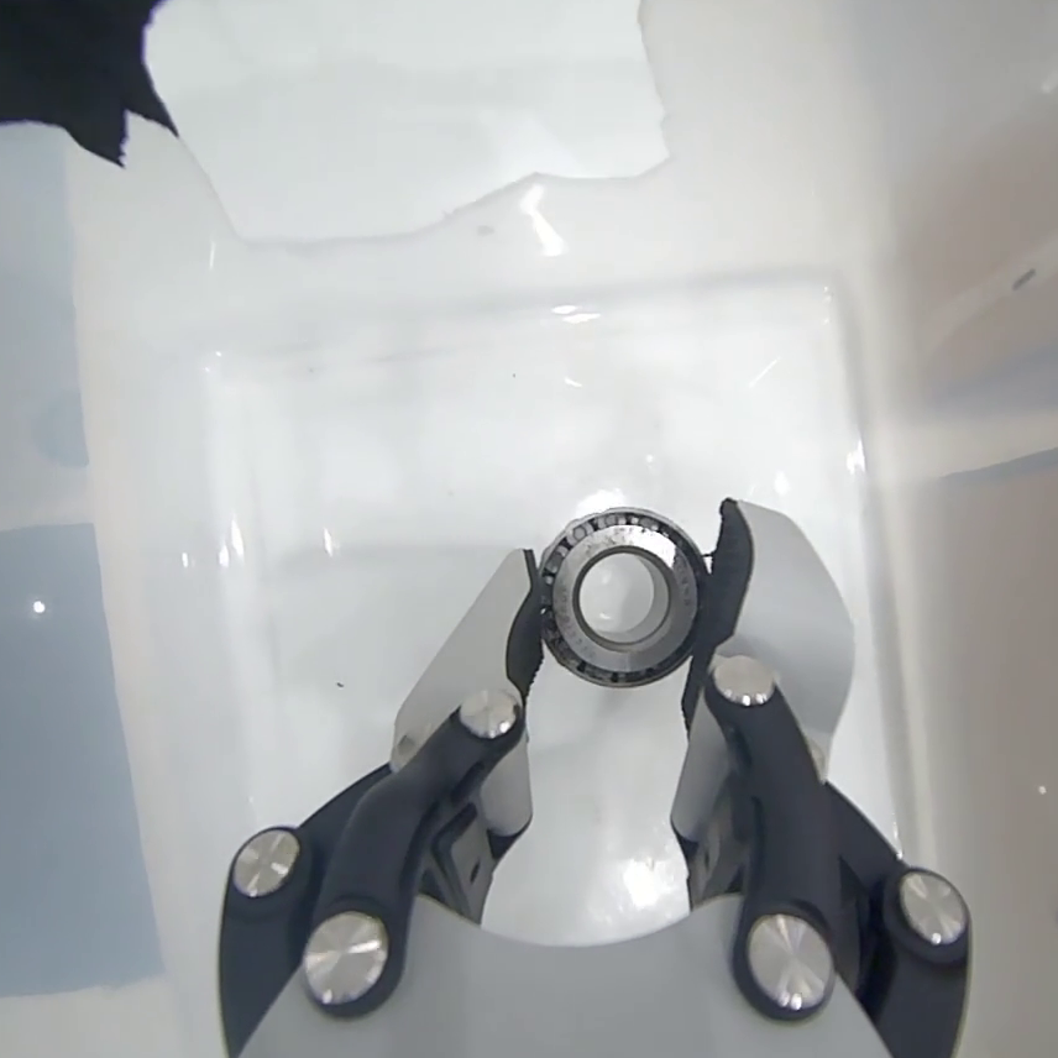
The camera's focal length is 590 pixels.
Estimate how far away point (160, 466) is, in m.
0.146
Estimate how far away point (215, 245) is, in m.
0.116
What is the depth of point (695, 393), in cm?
15.4
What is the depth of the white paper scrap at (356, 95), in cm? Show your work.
Actual size: about 6.7 cm
Edge pixels: (175, 123), (644, 51)
Size in pixels = sqrt((644 - 175)^2 + (123 - 51)^2) = 474 px
Depth = focal length * actual size / size in pixels = 590 * 6.7 / 474 = 8.3 cm
